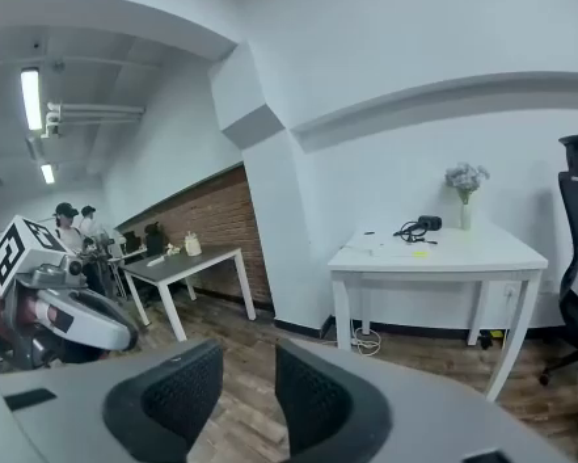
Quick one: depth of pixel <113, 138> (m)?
2.98
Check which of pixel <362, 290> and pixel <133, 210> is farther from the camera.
pixel <133, 210>
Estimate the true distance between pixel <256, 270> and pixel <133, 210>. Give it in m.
3.05
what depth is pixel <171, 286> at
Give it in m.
2.74
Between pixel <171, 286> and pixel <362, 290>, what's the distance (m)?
2.80
